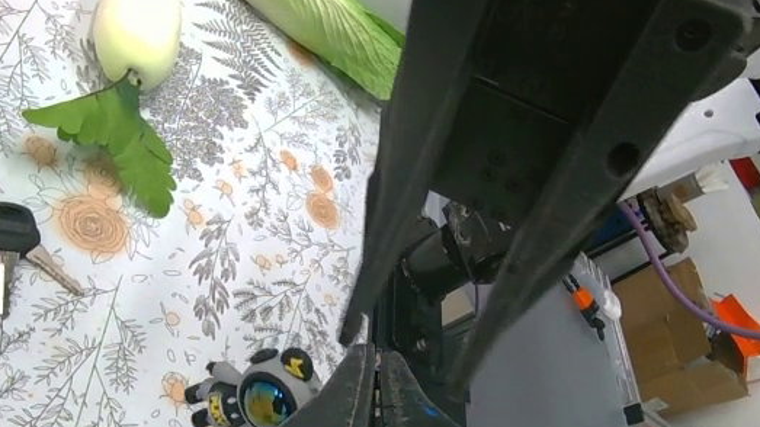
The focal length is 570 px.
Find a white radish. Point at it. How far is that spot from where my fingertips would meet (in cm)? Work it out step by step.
Where the fingertips would meet: pixel (377, 360), depth ≈ 14.9 cm
White radish: pixel (137, 21), depth ≈ 39.9 cm
Ahead = object depth - fingertip depth = 39.9 - 14.9 = 25.0 cm
Right of the fingertips ≈ -17.2 cm
Down from the fingertips ≈ -20.9 cm
Distance = sqrt(ahead^2 + right^2 + down^2) = sqrt(25.0^2 + (-17.2)^2 + (-20.9)^2) = 36.8 cm
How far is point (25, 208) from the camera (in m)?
0.316
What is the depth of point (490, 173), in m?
0.195
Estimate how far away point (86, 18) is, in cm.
43.3
